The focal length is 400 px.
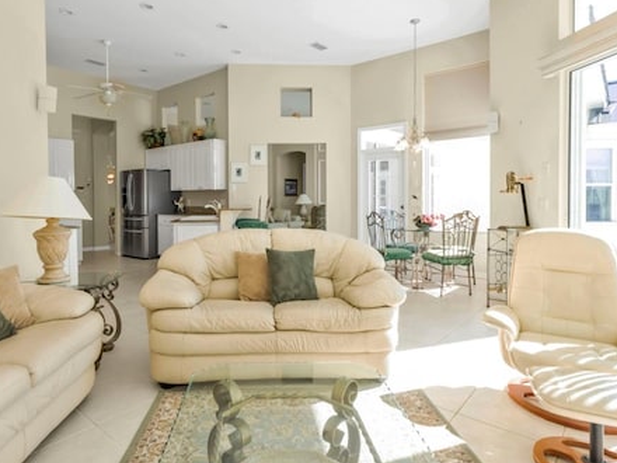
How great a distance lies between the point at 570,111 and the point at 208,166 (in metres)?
5.50

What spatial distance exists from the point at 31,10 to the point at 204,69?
424 centimetres

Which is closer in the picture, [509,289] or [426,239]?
[509,289]

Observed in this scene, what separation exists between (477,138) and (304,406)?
219 inches

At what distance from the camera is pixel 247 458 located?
144cm

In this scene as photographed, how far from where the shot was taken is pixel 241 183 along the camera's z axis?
7.36m

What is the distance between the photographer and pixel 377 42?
20.8ft

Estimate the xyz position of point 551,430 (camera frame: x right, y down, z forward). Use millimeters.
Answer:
(1294, 1062, 2265)

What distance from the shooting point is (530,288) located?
2.66m

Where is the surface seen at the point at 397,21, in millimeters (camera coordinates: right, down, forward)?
(1226, -2930, 5658)

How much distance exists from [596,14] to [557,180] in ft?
4.87

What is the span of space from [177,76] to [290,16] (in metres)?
3.36

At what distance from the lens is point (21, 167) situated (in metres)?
3.24

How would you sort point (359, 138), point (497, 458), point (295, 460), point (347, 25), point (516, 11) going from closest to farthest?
1. point (295, 460)
2. point (497, 458)
3. point (516, 11)
4. point (347, 25)
5. point (359, 138)

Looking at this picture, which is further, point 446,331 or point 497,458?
point 446,331

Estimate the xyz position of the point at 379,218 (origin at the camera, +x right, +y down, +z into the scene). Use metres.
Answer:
(1.15, -0.22, 6.73)

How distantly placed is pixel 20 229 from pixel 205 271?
167 centimetres

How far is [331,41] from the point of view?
6253 mm

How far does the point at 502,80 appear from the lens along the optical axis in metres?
4.83

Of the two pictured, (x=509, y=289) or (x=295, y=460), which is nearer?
(x=295, y=460)

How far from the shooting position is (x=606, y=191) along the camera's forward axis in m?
3.73

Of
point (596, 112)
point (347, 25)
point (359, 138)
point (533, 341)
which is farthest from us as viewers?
point (359, 138)

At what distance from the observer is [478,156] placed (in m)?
6.27
